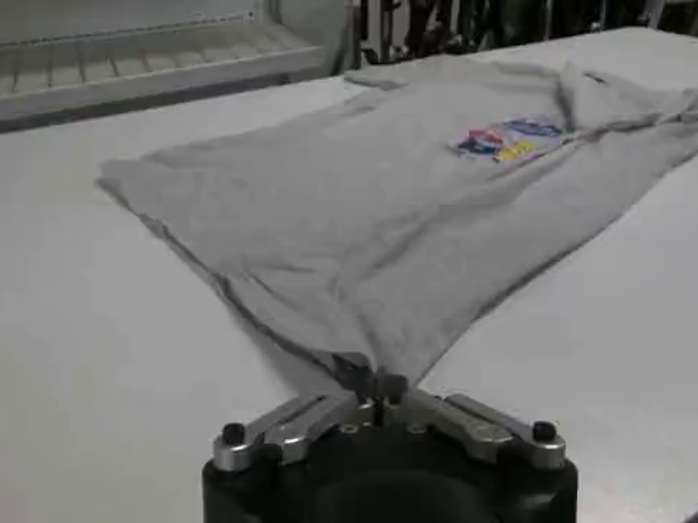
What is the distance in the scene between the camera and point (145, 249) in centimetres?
34.4

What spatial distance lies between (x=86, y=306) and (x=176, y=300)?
0.058 m

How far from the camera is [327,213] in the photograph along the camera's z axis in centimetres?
37.2

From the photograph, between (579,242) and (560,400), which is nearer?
(560,400)

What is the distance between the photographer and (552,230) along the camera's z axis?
1.143ft

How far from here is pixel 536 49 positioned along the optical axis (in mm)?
764

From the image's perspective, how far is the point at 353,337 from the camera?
0.853ft

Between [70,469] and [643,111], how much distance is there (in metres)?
0.608

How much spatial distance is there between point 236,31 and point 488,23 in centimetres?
77.5

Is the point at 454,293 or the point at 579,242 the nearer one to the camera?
the point at 454,293

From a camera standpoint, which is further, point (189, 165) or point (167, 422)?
point (189, 165)

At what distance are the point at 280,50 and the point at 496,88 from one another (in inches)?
23.43

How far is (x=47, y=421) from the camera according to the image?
0.230 m

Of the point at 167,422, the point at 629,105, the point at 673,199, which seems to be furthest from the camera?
the point at 629,105

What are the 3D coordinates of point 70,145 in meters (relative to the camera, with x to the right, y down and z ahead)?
(-0.294, -0.122, 0.491)

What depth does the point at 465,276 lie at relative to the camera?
30.6 centimetres

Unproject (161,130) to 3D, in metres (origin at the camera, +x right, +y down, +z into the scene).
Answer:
(-0.208, -0.146, 0.518)

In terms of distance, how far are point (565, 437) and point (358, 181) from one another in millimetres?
265

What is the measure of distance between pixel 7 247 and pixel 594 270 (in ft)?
1.390

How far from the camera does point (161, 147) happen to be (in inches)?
18.97

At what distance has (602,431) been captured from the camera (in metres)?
0.222

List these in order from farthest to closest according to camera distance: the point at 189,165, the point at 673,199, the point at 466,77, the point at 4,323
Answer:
the point at 466,77
the point at 189,165
the point at 673,199
the point at 4,323

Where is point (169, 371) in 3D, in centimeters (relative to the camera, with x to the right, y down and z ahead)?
(-9.8, 6.0, 25.4)
